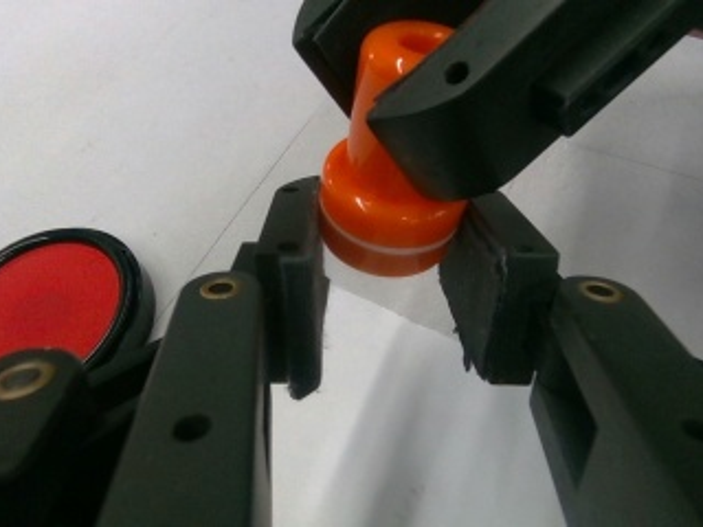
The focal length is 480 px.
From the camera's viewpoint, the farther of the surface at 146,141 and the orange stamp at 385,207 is the surface at 146,141.
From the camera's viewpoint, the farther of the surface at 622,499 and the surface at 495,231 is the surface at 495,231.
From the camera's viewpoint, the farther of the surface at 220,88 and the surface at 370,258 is the surface at 220,88.
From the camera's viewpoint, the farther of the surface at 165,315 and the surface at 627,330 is the surface at 165,315.
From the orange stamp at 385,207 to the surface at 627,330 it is 40mm.
